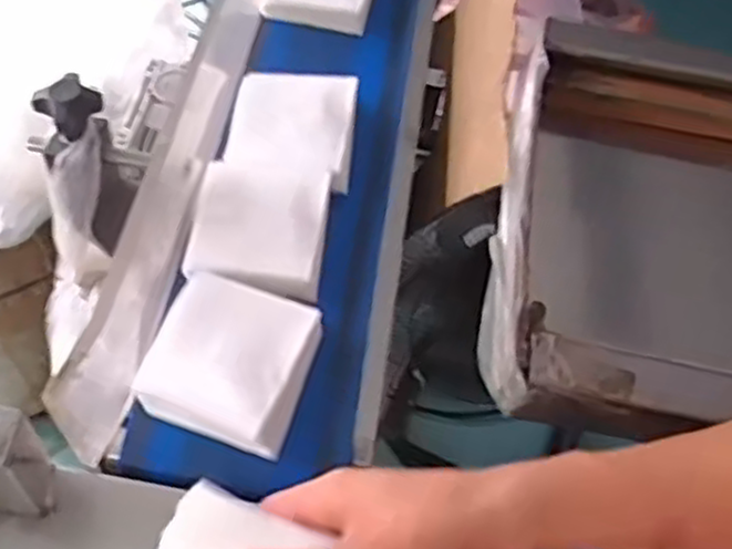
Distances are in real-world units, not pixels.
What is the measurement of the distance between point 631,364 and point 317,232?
221 mm

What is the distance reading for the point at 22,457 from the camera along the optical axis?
1.698ft

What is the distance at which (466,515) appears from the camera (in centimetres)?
40.1

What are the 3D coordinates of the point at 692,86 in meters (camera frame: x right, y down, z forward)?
(0.245, -0.145, 0.647)

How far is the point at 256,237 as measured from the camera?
1.891 ft

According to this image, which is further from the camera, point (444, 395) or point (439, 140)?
point (444, 395)

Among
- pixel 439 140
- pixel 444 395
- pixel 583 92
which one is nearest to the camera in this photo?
pixel 583 92

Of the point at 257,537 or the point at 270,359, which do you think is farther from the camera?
the point at 270,359

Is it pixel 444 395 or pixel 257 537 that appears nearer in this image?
pixel 257 537

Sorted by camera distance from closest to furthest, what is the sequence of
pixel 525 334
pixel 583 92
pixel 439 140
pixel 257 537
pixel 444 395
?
pixel 257 537 < pixel 525 334 < pixel 583 92 < pixel 439 140 < pixel 444 395

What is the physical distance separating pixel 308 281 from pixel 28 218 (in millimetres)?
339

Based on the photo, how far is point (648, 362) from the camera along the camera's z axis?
0.507m

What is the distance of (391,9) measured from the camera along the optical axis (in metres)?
0.772

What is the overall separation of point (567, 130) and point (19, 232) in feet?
1.651

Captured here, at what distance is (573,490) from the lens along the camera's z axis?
0.416 m

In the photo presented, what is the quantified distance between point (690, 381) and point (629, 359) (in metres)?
0.035

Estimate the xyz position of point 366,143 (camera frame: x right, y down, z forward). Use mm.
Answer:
(-2, -114, 700)

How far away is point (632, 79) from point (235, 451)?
0.404 meters

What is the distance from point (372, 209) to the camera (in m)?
0.665

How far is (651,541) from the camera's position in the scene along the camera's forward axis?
0.427 m

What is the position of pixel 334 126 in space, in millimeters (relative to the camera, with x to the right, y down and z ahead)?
(-25, -117, 636)

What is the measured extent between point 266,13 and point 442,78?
0.563 feet

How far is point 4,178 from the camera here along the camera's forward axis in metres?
0.741
